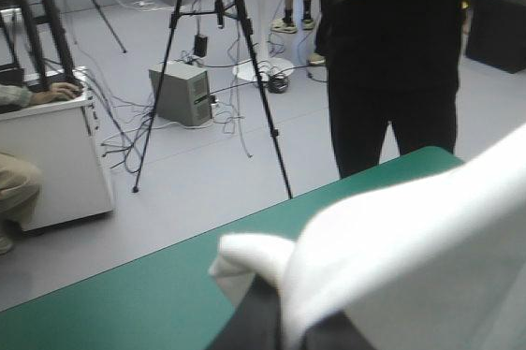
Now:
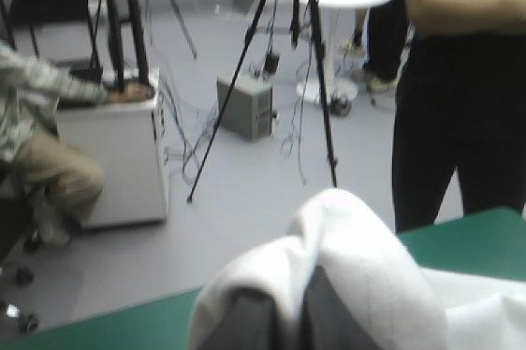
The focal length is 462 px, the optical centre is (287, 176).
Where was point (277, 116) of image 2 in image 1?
[216, 100]
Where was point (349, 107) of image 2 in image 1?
[287, 83]
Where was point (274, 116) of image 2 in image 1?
[213, 100]
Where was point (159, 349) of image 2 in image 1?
[111, 314]
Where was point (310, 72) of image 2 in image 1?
[241, 51]
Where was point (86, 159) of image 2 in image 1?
[18, 160]
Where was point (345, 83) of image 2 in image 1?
[281, 61]
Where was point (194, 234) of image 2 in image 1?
[144, 224]
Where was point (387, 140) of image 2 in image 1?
[325, 111]
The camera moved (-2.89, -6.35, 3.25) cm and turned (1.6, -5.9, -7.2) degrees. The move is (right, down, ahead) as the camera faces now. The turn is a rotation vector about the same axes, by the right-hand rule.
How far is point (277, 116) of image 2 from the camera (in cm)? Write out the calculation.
Match in image 1: (216, 100)
Lens distortion: small
With the camera's turn undone = (216, 100) rotated by (-1.6, 5.9, 7.2) degrees = (273, 109)
Disparity in y = 109 - 116 = -7 px, too small to triangulate
Depth by eye ≈ 320.8 cm
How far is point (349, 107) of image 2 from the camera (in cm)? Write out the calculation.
Match in image 1: (287, 83)
Lens distortion: small
With the camera's turn undone = (287, 83) rotated by (-1.6, 5.9, 7.2) degrees = (345, 99)
Disparity in y = 99 - 107 = -8 px, too small to triangulate
Depth by eye ≈ 320.6 cm
